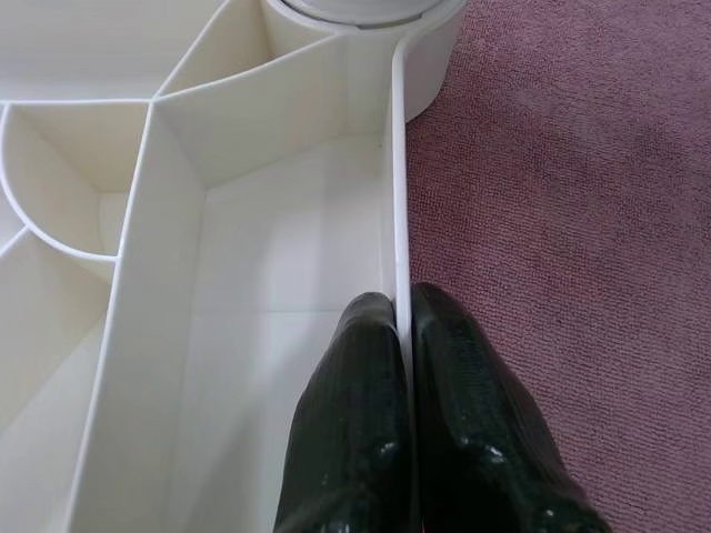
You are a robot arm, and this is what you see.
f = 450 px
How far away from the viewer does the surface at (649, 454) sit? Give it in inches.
4.6 inches.
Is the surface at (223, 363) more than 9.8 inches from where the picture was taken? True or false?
False.
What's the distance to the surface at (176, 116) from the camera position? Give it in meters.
0.129 meters.
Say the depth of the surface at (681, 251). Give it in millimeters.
142 millimeters.
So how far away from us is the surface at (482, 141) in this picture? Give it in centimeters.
16.3 centimeters.
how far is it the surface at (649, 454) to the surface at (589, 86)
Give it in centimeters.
13.2 centimeters.
